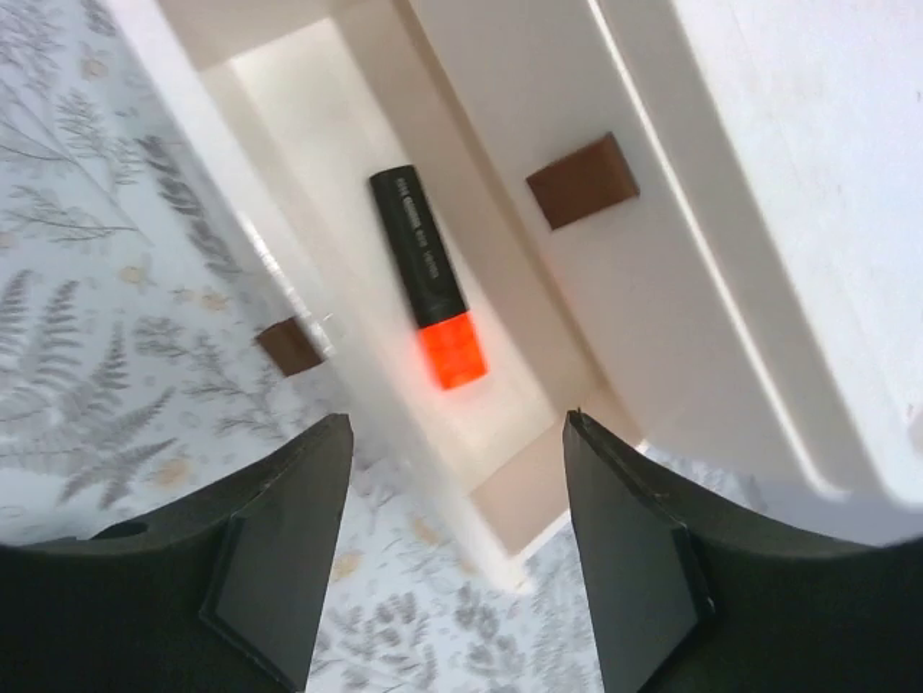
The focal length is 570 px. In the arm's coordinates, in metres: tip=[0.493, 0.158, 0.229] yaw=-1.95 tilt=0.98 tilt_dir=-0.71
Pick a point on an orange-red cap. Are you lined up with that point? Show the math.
Orange-red cap: at (453, 351)
Spot straight below the gripper: (386, 410)
Offset right in the picture ≈ 0.049 m
Offset up in the picture ≈ 0.023 m
Picture right, in the arm's axes = (cos(yaw), sin(yaw)) = (cos(-1.95), sin(-1.95)) = (-0.370, -0.929)
Picture up, in the arm's axes = (-sin(yaw), cos(yaw)) = (0.929, -0.370)
Move = offset right × picture right + offset up × picture up = 0.049 × (-0.370, -0.929) + 0.023 × (0.929, -0.370) = (0.003, -0.054) m
New position = tip + move = (0.493, 0.158) + (0.003, -0.054) = (0.496, 0.104) m
Distance to move = √(0.003² + (-0.054)²) = 0.054 m
Lined up (within 0.02 m)? 0.054 ≥ 0.02, so no
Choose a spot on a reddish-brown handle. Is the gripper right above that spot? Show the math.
Reddish-brown handle: at (580, 179)
Spot straight below the gripper: (386, 410)
Offset right in the picture ≈ 0.046 m
Offset up in the picture ≈ 0.074 m
Picture right, in the arm's axes = (cos(yaw), sin(yaw)) = (cos(-1.95), sin(-1.95)) = (-0.370, -0.929)
Picture up, in the arm's axes = (-sin(yaw), cos(yaw)) = (0.929, -0.370)
Move = offset right × picture right + offset up × picture up = 0.046 × (-0.370, -0.929) + 0.074 × (0.929, -0.370) = (0.052, -0.070) m
New position = tip + move = (0.493, 0.158) + (0.052, -0.070) = (0.545, 0.088) m
Distance to move = √(0.052² + (-0.070)²) = 0.087 m
Lined up (within 0.02 m)? 0.087 ≥ 0.02, so no
